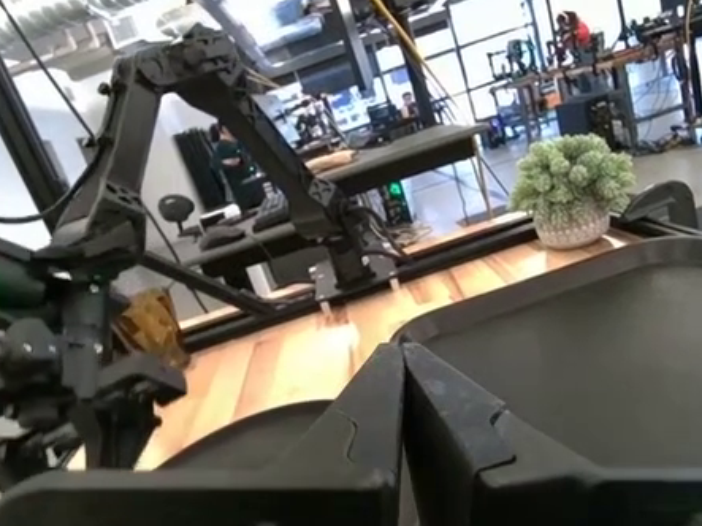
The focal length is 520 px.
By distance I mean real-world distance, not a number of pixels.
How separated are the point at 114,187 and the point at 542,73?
4.903m

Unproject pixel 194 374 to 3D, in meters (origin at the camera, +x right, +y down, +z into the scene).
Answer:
(-0.209, 0.149, 0.687)

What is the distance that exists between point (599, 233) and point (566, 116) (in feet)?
15.106

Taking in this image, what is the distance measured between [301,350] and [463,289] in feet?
0.729

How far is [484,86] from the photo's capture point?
15.719 ft

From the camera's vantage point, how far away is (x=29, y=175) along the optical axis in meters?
0.698

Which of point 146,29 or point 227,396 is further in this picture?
point 146,29

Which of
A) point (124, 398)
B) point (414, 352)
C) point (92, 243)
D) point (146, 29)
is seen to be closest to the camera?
point (414, 352)

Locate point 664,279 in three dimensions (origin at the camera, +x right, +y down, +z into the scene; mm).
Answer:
(322, 17, 521)

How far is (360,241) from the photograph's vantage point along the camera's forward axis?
0.765 meters

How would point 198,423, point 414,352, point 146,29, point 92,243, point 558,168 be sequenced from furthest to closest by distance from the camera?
point 146,29 → point 558,168 → point 198,423 → point 92,243 → point 414,352

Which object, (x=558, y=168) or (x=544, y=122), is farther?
(x=544, y=122)

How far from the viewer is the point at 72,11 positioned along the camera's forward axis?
4.195 metres

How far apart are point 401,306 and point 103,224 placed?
38.0 centimetres

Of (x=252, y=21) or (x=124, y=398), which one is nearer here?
(x=124, y=398)

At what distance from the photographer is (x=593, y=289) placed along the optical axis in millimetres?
551

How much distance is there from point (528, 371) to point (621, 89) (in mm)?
4967

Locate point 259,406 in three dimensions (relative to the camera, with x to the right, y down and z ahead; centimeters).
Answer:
(-9.8, 15.3, 54.7)

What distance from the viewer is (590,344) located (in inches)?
17.94

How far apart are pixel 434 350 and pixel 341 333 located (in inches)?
6.51

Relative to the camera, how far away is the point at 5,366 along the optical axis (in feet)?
1.101

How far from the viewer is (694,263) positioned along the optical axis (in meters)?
0.535

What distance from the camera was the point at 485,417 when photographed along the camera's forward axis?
0.071m
